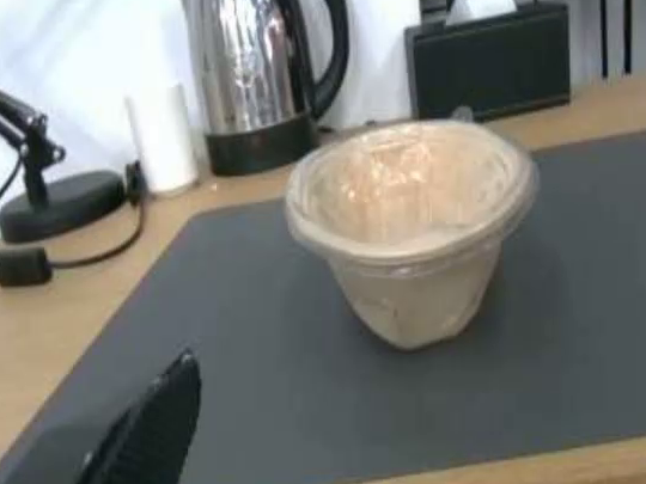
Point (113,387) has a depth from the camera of 0.350 metres.
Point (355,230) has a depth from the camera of 0.395 metres.
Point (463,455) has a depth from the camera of 0.233 metres.
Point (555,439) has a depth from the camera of 0.229 metres.
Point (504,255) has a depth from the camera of 0.387 metres.
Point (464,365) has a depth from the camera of 0.289 metres.
